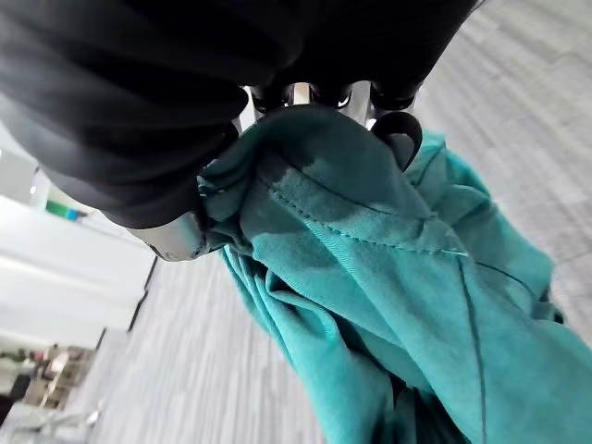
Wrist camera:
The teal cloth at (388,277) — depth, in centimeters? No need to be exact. About 7 centimeters.
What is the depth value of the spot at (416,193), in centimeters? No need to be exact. I'd estimate 7 centimeters.
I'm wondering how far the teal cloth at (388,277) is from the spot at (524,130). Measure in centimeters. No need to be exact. 95 centimeters
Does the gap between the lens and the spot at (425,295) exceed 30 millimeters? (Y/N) Y
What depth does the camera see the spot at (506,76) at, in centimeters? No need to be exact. That's 85 centimeters.
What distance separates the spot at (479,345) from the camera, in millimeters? It's about 67 millimeters away.
